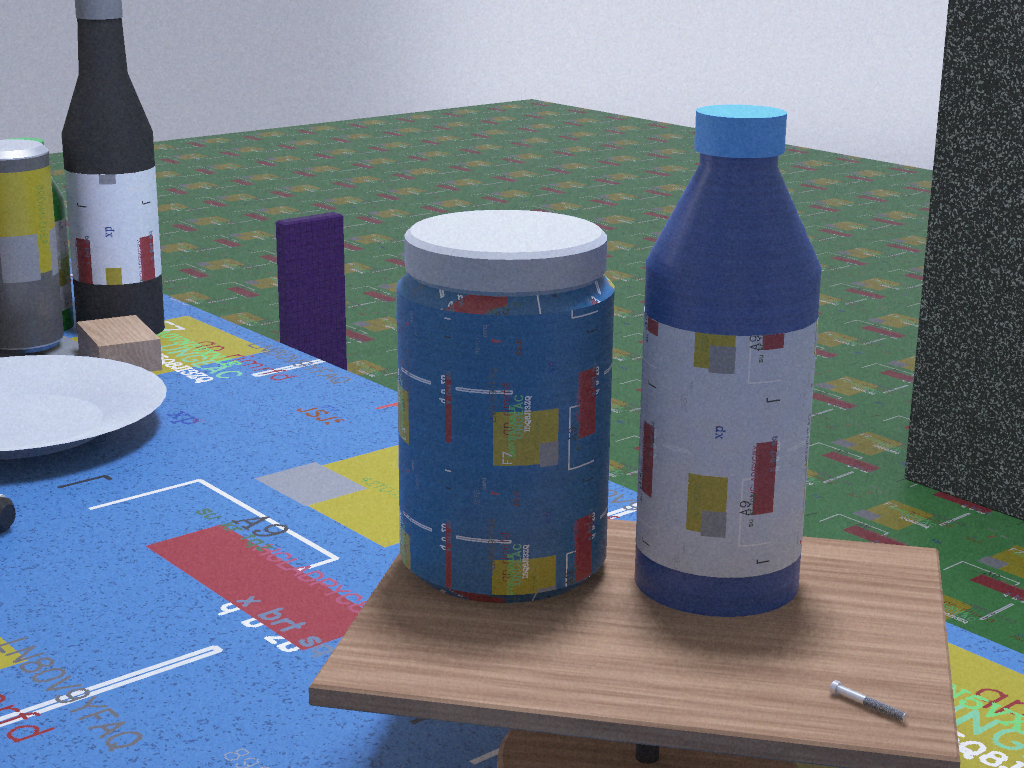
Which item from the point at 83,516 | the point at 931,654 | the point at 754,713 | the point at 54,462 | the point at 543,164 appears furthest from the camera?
the point at 543,164

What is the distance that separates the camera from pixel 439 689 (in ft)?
1.662

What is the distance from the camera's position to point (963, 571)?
8.099 ft

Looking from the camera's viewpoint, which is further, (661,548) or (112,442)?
(112,442)

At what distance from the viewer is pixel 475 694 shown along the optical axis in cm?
50.4

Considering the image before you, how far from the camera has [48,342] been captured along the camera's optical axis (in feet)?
3.480

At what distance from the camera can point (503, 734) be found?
610 millimetres

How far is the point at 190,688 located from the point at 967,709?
1.011 feet

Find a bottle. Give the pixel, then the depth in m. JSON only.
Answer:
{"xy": [727, 379], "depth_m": 0.530}

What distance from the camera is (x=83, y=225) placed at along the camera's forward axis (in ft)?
3.516

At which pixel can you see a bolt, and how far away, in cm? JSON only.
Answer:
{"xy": [866, 701], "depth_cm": 49.6}

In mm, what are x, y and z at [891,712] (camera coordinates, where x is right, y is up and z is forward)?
(116, -100, 490)

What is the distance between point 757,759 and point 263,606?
242mm

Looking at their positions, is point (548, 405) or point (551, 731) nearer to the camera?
point (551, 731)

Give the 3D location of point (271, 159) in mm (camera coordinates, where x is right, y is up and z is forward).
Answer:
(-861, 804, 5736)

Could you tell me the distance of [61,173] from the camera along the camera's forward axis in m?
5.450

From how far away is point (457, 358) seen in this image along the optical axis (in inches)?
21.05

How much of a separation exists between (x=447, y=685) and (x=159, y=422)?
47.5 cm

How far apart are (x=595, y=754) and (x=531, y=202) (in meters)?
4.541
